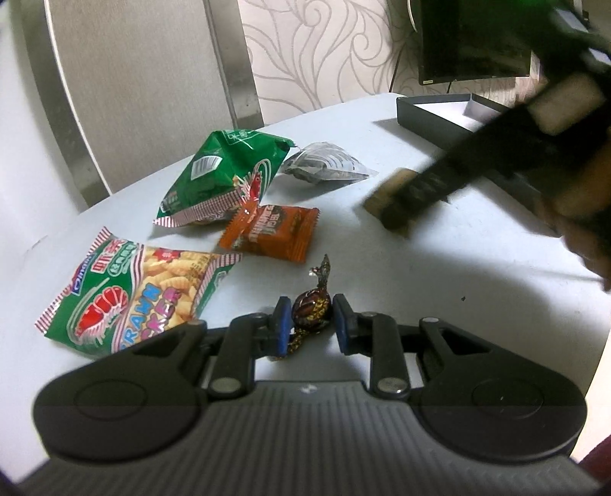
3D distance between the glossy orange packet at (272,230) and the smooth white table at (438,266):
5 inches
3D distance between the crinkly green cracker bag at (130,293) and the surface at (439,306):
7 inches
3D distance between the surface at (241,285) and the surface at (404,41):
31 inches
